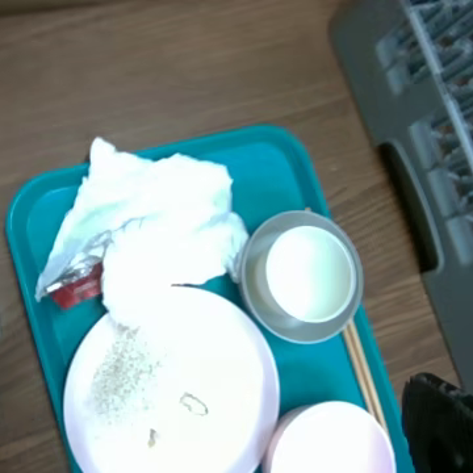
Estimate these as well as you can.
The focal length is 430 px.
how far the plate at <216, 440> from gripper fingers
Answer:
32.2 cm
